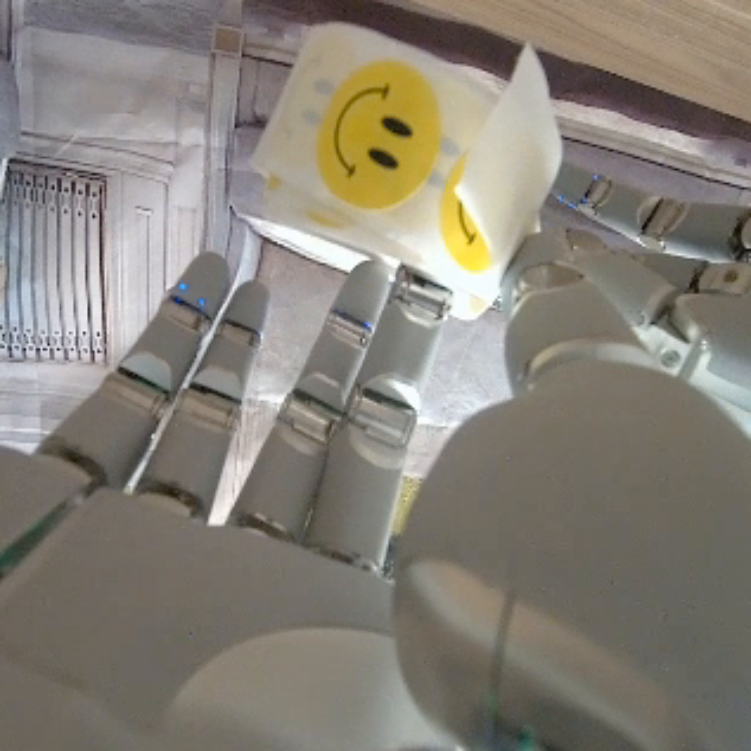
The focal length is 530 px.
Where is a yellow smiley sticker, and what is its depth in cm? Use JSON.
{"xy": [380, 131], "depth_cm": 12.0}
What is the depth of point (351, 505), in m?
0.114
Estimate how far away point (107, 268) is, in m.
0.534
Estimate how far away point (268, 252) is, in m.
0.547
